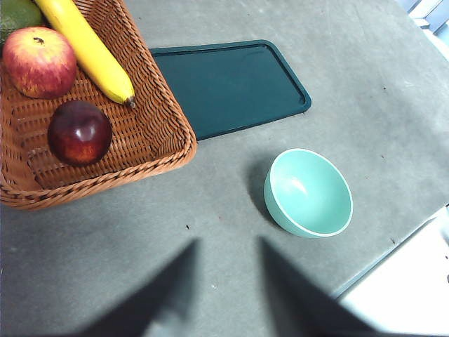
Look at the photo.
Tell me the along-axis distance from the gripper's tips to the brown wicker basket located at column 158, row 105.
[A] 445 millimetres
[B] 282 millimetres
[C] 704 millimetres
B

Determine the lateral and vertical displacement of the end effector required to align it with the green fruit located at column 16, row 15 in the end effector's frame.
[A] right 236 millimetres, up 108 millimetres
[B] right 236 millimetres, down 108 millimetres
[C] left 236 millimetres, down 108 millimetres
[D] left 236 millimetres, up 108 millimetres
D

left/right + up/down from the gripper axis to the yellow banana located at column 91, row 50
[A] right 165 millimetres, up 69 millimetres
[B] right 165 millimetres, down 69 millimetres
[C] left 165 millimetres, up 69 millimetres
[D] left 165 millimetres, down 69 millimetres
C

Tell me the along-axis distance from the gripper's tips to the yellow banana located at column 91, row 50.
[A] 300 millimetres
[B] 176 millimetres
A

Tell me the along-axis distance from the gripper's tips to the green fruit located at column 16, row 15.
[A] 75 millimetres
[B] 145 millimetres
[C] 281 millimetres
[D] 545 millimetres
C

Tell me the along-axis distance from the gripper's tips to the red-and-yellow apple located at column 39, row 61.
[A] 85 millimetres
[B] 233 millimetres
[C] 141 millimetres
B

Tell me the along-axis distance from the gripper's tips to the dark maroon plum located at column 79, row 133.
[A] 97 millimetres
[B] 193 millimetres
B

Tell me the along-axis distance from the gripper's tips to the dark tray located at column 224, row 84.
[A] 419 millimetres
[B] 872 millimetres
A

